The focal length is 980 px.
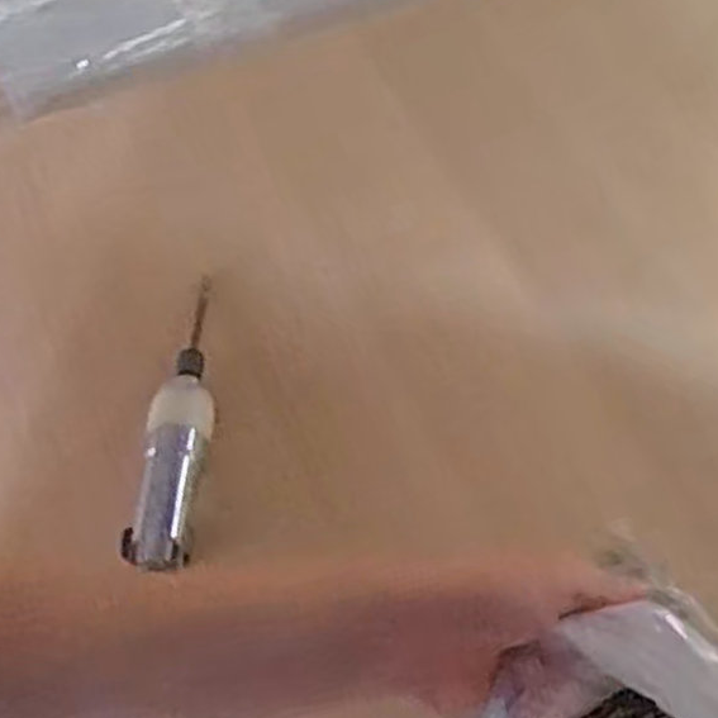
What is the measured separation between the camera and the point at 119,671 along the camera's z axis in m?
0.41

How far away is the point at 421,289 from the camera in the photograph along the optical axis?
761 millimetres

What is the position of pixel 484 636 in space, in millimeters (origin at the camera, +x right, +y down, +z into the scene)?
(55, 120, 412)

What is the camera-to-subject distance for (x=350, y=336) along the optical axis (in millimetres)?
756

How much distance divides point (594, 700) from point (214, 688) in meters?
0.17

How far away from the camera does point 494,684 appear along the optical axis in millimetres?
417

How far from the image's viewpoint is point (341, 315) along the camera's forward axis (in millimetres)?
762

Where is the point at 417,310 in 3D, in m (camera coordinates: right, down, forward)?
(0.048, -0.036, 0.757)

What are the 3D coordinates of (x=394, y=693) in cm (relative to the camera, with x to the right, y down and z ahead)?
(1.6, 14.6, 41.8)

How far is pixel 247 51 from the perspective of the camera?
1.04 meters

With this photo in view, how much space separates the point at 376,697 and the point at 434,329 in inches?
14.79

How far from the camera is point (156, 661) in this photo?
0.41 m

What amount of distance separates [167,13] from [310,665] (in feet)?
2.59

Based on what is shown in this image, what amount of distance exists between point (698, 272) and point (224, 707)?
0.52 meters

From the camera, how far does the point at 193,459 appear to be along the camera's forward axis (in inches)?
25.65

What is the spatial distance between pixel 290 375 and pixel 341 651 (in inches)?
13.98

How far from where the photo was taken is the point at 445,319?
29.58 inches

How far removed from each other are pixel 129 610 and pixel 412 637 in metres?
0.12
